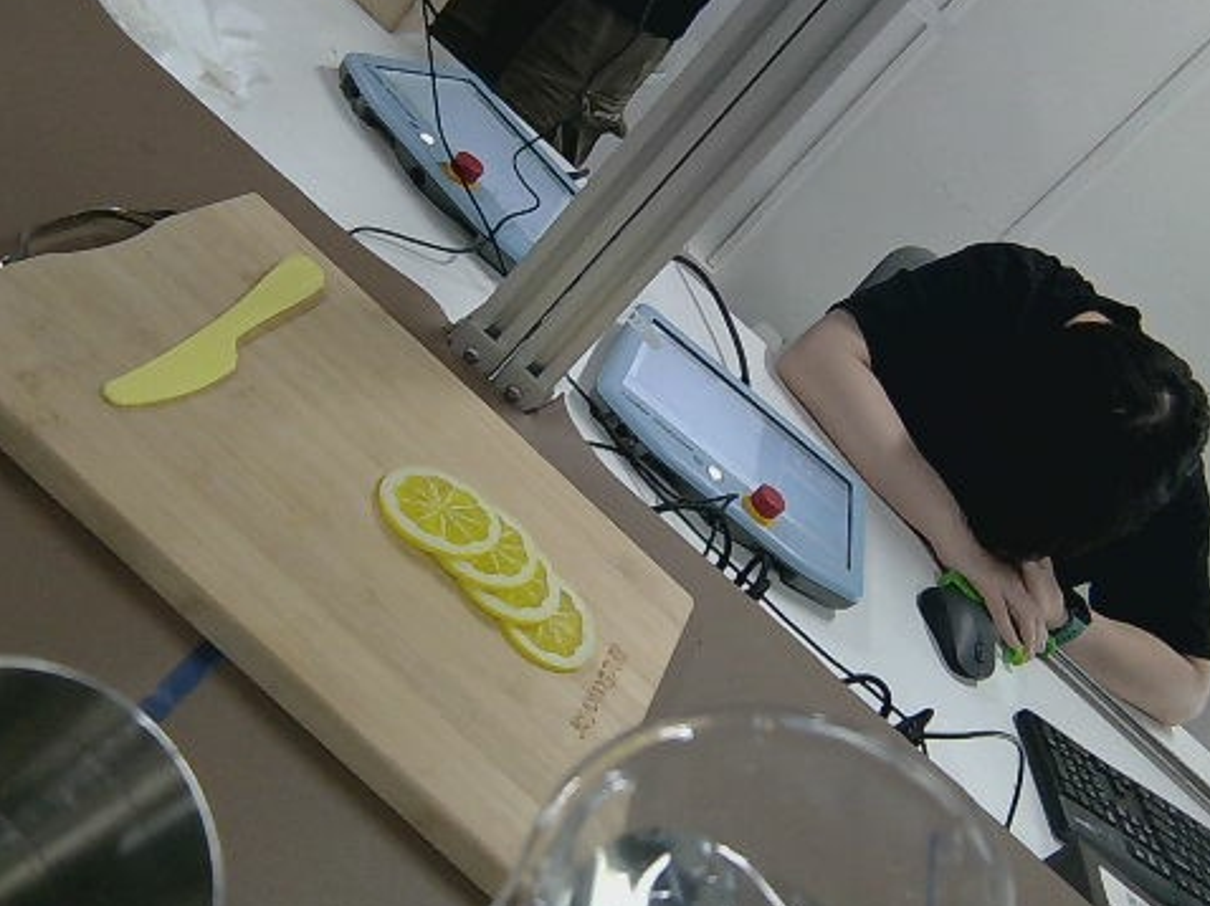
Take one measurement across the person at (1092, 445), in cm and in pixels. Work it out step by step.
Physical size ≈ 32.9 cm
Opposite edges: (945, 570), (1189, 364)
Apparent size = sqrt((1189 - 945)^2 + (570 - 364)^2) = 319 px
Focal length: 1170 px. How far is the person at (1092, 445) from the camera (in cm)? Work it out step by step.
Depth = focal length * physical size / apparent size = 1170 * 32.9 / 319 = 120.7 cm
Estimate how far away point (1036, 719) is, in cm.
111.9
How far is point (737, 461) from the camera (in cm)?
103.7
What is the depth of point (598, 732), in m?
0.516
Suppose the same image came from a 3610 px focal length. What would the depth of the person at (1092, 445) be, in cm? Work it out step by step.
Depth = focal length * physical size / apparent size = 3610 * 32.9 / 319 = 372.3 cm
